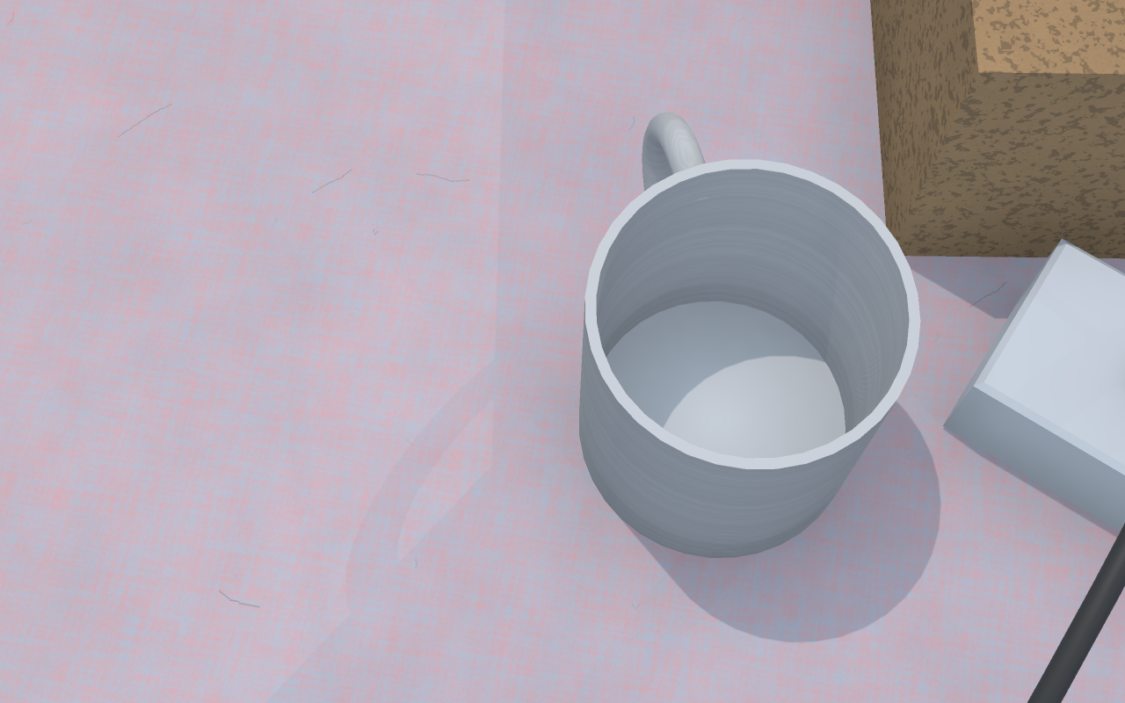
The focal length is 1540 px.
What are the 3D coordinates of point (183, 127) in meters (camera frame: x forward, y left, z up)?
(0.544, 0.134, 0.079)

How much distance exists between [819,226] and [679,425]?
0.090 meters

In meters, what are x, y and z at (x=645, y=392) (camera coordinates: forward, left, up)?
(0.506, -0.027, -0.013)

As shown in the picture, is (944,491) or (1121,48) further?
(1121,48)

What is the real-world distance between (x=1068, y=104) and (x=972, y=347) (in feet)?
0.358

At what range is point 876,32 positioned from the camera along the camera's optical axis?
0.552 meters

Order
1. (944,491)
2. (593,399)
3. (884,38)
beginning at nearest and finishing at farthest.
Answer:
1. (593,399)
2. (944,491)
3. (884,38)

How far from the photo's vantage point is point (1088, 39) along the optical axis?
55.5 cm

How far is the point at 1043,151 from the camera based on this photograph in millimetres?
457

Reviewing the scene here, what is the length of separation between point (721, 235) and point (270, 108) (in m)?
0.179

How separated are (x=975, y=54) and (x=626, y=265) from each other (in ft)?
0.374

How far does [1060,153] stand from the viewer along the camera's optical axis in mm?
458

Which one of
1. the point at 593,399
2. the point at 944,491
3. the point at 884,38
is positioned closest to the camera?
the point at 593,399

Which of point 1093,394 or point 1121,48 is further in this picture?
point 1121,48

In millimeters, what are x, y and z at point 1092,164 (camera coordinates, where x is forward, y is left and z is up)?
(465, -160, 56)

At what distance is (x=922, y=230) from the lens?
50.9 cm

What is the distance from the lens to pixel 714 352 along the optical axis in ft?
1.675

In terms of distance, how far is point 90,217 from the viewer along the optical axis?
0.531m

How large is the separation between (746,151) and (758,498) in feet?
0.532

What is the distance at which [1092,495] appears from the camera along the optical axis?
1.580 ft

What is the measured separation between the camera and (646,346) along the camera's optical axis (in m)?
0.511

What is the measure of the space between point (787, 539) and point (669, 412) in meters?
0.056
